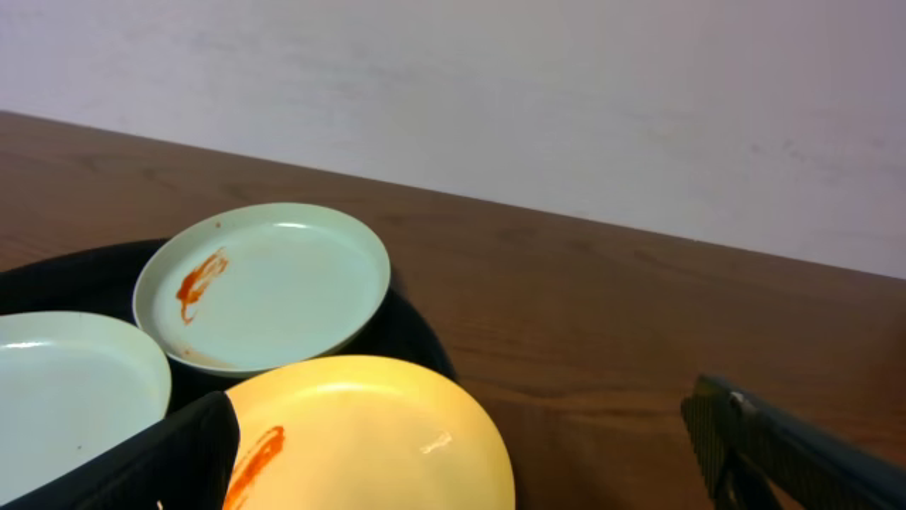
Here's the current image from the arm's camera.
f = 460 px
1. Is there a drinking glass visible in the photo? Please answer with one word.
No
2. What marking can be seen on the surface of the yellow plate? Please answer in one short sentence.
The yellow plate has a reddish-orange smear on its left side.
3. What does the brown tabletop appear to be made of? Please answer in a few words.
Dark brown wood
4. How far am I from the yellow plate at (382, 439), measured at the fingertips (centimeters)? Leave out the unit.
18.4
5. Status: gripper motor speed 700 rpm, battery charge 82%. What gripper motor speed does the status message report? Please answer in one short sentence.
The reported gripper motor speed is 700 rpm.
